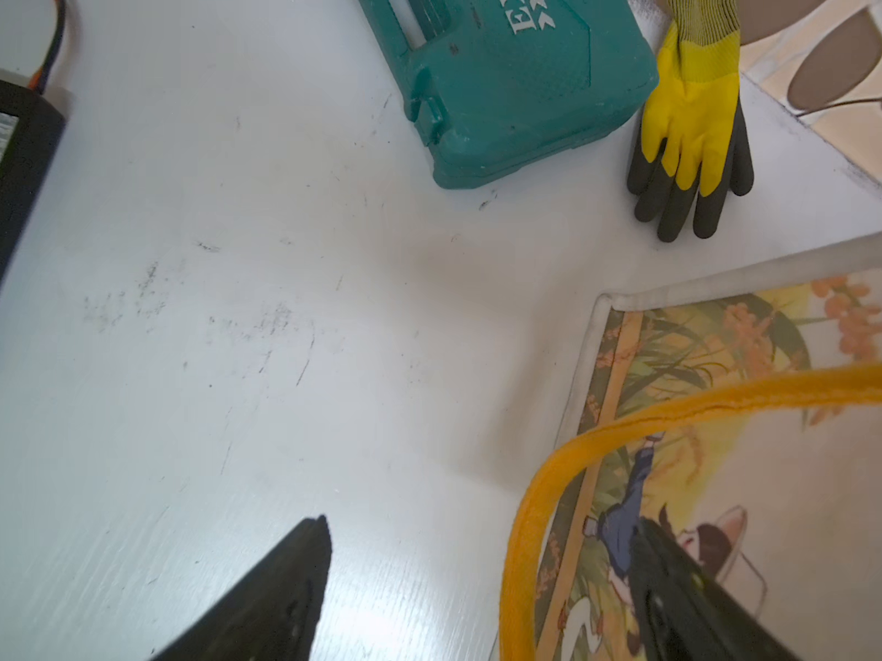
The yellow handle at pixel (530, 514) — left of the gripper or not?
no
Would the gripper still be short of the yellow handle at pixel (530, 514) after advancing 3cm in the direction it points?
yes
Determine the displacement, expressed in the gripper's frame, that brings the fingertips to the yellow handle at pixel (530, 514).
right: 2.4cm, down: 6.2cm, forward: 5.6cm
